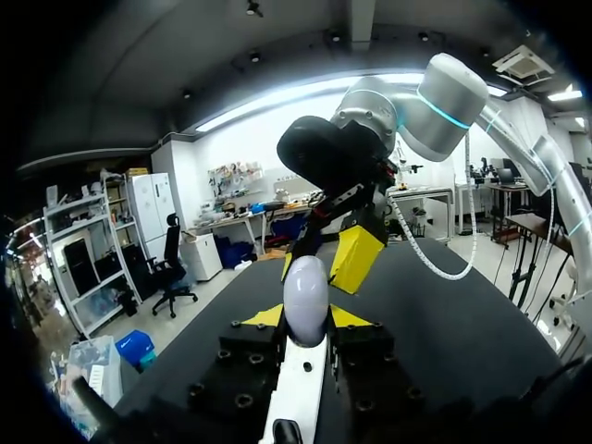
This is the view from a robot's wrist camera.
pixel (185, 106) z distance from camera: 2.56 m
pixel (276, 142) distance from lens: 2.97 m
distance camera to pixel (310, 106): 2.74 m
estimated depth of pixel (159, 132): 2.62 m
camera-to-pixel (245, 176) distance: 3.15 m
